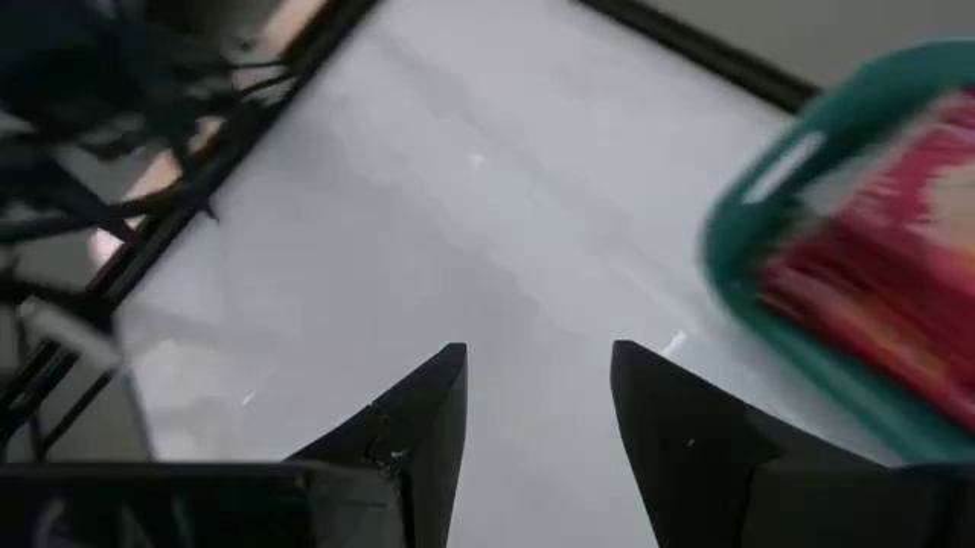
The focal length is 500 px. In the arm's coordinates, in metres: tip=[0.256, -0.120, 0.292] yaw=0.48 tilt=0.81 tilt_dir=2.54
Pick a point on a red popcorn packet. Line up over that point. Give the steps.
Red popcorn packet: pixel (869, 276)
Going straight down, the gripper lands at: (684, 419)
Offset right in the picture ≈ 0.115 m
Offset up in the picture ≈ 0.071 m
Picture right, in the arm's axes = (cos(yaw), sin(yaw)) = (cos(0.48), sin(0.48)) = (0.887, 0.462)
Picture up, in the arm's axes = (-sin(yaw), cos(yaw)) = (-0.462, 0.887)
Move = offset right × picture right + offset up × picture up = 0.115 × (0.887, 0.462) + 0.071 × (-0.462, 0.887) = (0.069, 0.116) m
Target = tip + move = (0.256, -0.120) + (0.069, 0.116) = (0.325, -0.004) m
Length of the move = √(0.069² + 0.116²) = 0.135 m
Lined up before moving (within 0.02 m)? 0.135 ≥ 0.02, so no
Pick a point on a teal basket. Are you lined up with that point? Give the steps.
Teal basket: pixel (855, 114)
Going straight down, the gripper lands at: (684, 419)
Offset right in the picture ≈ 0.126 m
Offset up in the picture ≈ 0.166 m
Picture right, in the arm's axes = (cos(yaw), sin(yaw)) = (cos(0.48), sin(0.48)) = (0.887, 0.462)
Picture up, in the arm's axes = (-sin(yaw), cos(yaw)) = (-0.462, 0.887)
Move = offset right × picture right + offset up × picture up = 0.126 × (0.887, 0.462) + 0.166 × (-0.462, 0.887) = (0.035, 0.205) m
Target = tip + move = (0.256, -0.120) + (0.035, 0.205) = (0.291, 0.085) m
Length of the move = √(0.035² + 0.205²) = 0.208 m
Lined up (within 0.02 m)? 0.208 ≥ 0.02, so no
